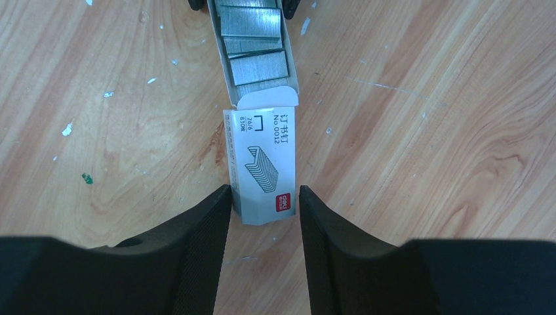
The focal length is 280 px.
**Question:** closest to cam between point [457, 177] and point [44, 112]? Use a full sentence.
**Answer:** Of point [457, 177] and point [44, 112], the camera is closer to point [44, 112].

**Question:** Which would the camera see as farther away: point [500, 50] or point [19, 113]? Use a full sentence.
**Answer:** Of point [500, 50] and point [19, 113], the more distant from the viewpoint is point [500, 50].

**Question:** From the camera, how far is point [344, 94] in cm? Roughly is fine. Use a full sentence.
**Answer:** Along the camera's viewing axis, point [344, 94] is 15 cm out.

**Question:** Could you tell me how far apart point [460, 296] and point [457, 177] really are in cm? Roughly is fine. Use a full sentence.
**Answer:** The distance separating point [460, 296] and point [457, 177] is roughly 17 cm.

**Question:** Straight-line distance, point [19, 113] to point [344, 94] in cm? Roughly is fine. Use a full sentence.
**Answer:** As the crow flies, point [19, 113] to point [344, 94] is 16 cm.

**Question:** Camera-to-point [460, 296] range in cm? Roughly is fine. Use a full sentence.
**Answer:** The distance from the camera to point [460, 296] is 3 cm.

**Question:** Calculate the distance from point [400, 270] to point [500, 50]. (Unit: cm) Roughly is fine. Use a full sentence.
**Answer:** Point [400, 270] and point [500, 50] are 18 cm apart.

